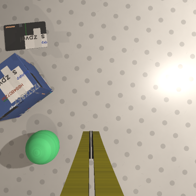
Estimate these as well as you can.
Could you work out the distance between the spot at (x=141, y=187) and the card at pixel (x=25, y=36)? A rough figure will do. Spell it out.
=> Thirty-eight centimetres.
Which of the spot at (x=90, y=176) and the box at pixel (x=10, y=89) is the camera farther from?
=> The spot at (x=90, y=176).
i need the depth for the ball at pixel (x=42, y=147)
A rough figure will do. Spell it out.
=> Nineteen centimetres.
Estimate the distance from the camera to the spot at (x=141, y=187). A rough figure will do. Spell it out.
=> Twenty-six centimetres.
